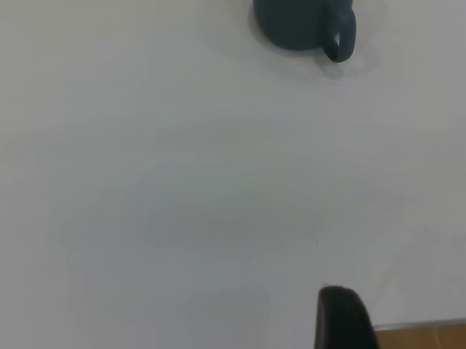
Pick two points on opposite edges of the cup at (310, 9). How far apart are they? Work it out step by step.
Real size ≈ 9.5 cm
Edges: (254, 9), (352, 9)
Apparent size = 352 - 254 = 98 px
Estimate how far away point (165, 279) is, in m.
0.480
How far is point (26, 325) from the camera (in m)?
0.469
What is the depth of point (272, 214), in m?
0.499
